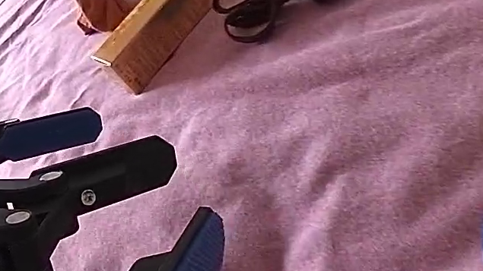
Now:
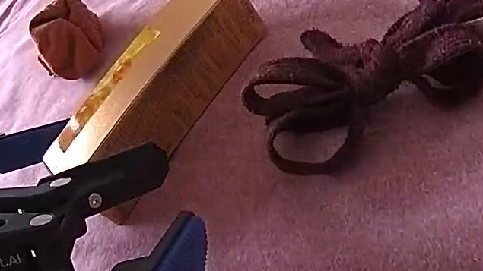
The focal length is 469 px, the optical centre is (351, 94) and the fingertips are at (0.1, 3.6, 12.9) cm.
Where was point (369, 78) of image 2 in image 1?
out of view
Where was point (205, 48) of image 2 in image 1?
out of view
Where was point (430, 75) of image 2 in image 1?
out of view
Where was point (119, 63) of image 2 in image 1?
[135, 9]
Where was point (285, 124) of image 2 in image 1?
[234, 19]
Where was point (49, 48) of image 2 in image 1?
[89, 9]
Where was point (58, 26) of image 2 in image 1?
out of view
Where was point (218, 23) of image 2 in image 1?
out of view
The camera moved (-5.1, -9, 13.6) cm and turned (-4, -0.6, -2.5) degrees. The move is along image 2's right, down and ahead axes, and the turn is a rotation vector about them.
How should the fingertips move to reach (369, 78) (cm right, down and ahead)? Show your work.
Same point in image 1: out of view, so can't triangulate
Depth ≈ 17.1 cm
Right of the camera = (x - centre x) × depth / focal length = (369 - 351) × 17.1 / 469 = 0.7 cm
Down from the camera = (y - centre y) × depth / focal length = (78 - 94) × 17.1 / 469 = -0.6 cm
Offset = (right, down, depth) - fingertips = (0.7, -0.6, 17.1) - (0.1, 3.6, 12.9) = (0.6, -4.2, 4.2) cm
Between the fingers? no
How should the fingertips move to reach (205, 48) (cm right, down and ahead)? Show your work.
Same point in image 1: out of view, so can't triangulate
Depth ≈ 20.9 cm
Right of the camera ≈ -6.8 cm
Down from the camera ≈ -2.1 cm
Offset = (right, down, depth) - fingertips = (-6.8, -2.1, 20.9) - (0.1, 3.6, 12.9) = (-6.9, -5.7, 8.0) cm
Between the fingers? no
